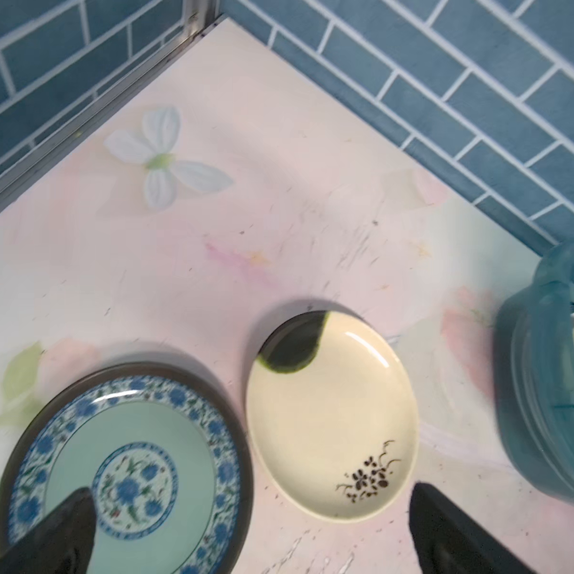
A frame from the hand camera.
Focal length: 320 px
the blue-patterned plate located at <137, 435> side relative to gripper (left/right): left
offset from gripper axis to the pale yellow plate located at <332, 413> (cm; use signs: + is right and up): +7, -11
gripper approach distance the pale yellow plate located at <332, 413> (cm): 14
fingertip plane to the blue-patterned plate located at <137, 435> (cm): 10
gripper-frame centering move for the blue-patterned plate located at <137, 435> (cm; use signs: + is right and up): -8, -9
